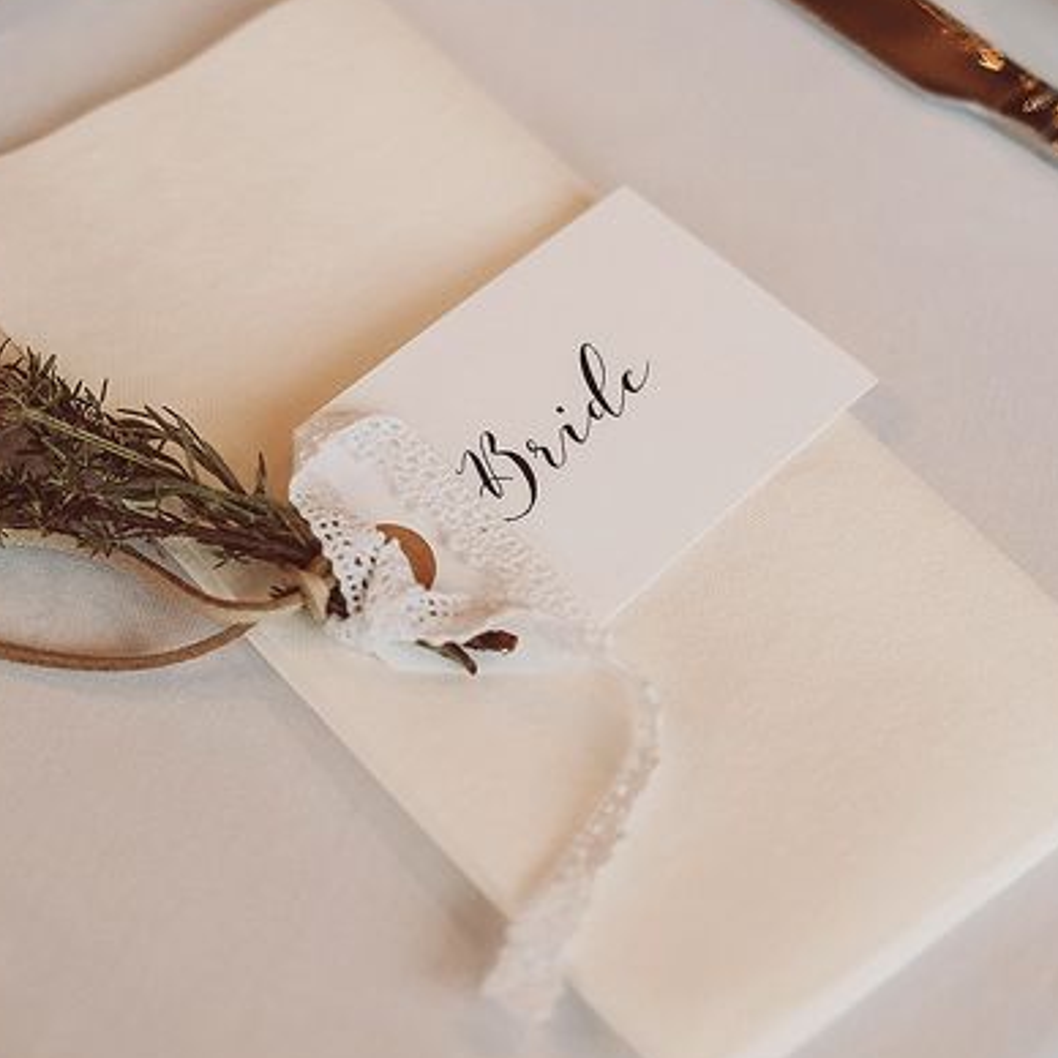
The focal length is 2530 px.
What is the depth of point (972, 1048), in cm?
36.4
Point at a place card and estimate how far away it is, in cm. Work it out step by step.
Location: (606, 396)
Edges: (323, 462), (852, 358)
Apparent size = √((852 − 323)² + (462 − 358)²) = 539 px
Actual size ≈ 8.8 cm
Distance from the camera = focal length × actual size / apparent size = 2530 × 8.8 / 539 = 41.3 cm
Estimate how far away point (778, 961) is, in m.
0.36
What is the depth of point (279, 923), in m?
0.38
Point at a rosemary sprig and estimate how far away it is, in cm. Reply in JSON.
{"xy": [47, 462], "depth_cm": 40.4}
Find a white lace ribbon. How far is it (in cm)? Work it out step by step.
Location: (456, 623)
Edges: (364, 415), (560, 993)
Apparent size = √((560 − 364)² + (993 − 415)²) = 610 px
Actual size ≈ 9.3 cm
Distance from the camera = focal length × actual size / apparent size = 2530 × 9.3 / 610 = 38.6 cm
